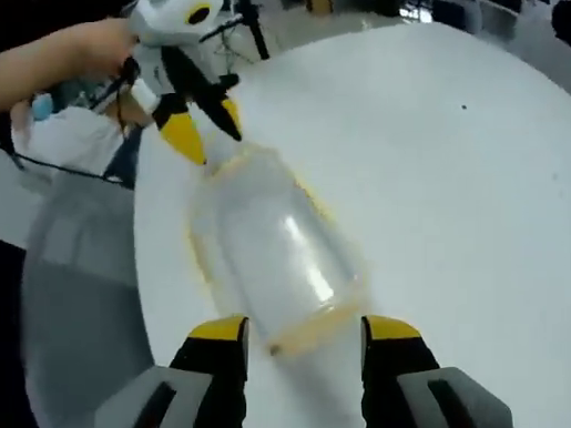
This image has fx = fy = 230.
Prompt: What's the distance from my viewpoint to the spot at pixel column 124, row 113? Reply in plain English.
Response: The scene depth at the spot at pixel column 124, row 113 is 79.7 cm.

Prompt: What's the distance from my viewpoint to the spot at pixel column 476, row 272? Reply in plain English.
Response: The scene depth at the spot at pixel column 476, row 272 is 17.3 cm.

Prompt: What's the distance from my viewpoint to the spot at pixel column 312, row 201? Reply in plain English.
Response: The scene depth at the spot at pixel column 312, row 201 is 27.2 cm.

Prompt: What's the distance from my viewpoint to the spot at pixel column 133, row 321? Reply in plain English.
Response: The scene depth at the spot at pixel column 133, row 321 is 26.4 cm.

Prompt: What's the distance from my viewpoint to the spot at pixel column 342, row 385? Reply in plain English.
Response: The scene depth at the spot at pixel column 342, row 385 is 16.3 cm.

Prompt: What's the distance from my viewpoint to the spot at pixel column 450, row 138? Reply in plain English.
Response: The scene depth at the spot at pixel column 450, row 138 is 26.5 cm.

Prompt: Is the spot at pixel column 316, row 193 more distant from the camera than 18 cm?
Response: yep

